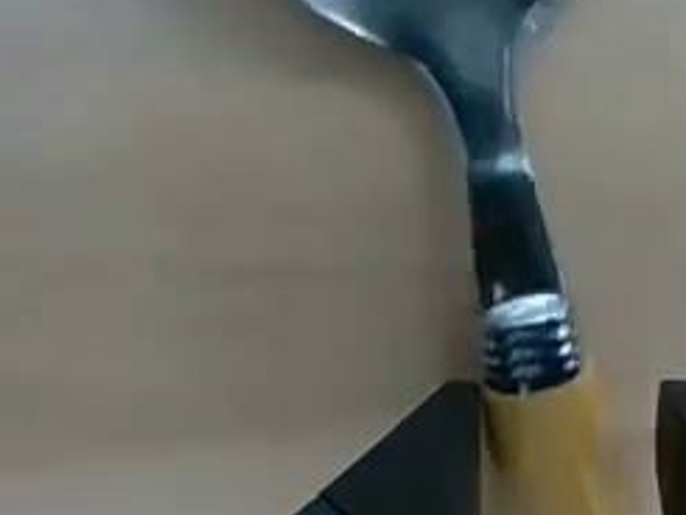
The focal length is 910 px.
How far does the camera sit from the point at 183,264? Roughly 10.9 centimetres
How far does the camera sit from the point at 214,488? Roughly 12.0 centimetres
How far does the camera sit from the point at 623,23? Roughly 9.9 centimetres
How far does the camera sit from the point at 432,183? Roughly 10.5 centimetres
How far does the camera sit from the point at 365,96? Roughly 10.2 centimetres
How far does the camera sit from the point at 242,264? Roughly 10.9 centimetres
